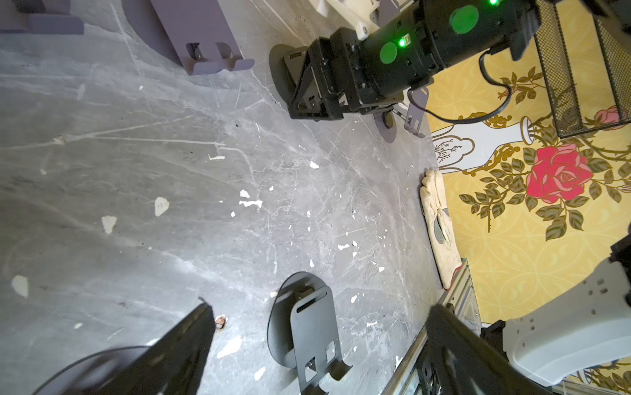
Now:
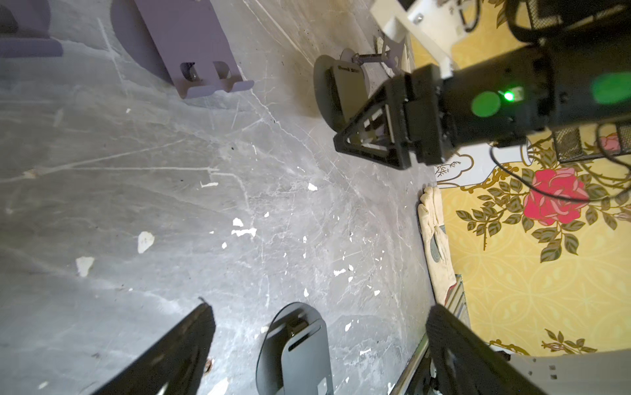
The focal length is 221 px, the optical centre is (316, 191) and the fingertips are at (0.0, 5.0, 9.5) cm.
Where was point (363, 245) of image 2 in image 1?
[366, 222]
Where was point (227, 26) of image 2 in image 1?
[228, 13]
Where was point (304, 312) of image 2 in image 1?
[311, 281]
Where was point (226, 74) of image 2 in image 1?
[229, 55]
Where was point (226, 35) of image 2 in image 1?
[228, 21]
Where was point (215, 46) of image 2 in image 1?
[217, 28]
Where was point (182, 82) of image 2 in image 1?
[188, 60]
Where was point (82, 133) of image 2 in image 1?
[102, 106]
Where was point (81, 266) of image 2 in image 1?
[106, 224]
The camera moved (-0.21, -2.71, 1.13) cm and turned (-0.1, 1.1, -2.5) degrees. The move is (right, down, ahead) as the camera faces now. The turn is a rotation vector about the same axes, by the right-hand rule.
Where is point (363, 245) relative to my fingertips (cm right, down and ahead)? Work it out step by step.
Same point in image 1: (366, 222)
Lens distortion: small, but non-square pixels can throw off triangulation
Depth by eye ≈ 33.0 cm
Right of the camera ≈ 7.1 cm
Down from the camera ≈ 7.4 cm
From the fingertips = (right, down, depth) - fingertips = (7.1, 7.4, 33.0) - (0.0, 5.0, 9.5) = (7.1, 2.4, 23.5) cm
Would the fingertips close on that exact spot? no
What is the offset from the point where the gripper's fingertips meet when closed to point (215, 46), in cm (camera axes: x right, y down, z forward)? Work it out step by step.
Same point in image 1: (217, 28)
Lens distortion: small, but non-square pixels can throw off triangulation
Depth by eye ≈ 18.6 cm
Right of the camera ≈ -8.6 cm
Down from the camera ≈ -11.5 cm
From the fingertips = (right, down, depth) - fingertips = (-8.6, -11.5, 18.6) - (0.0, 5.0, 9.5) = (-8.6, -16.5, 9.1) cm
Would the fingertips close on that exact spot? no
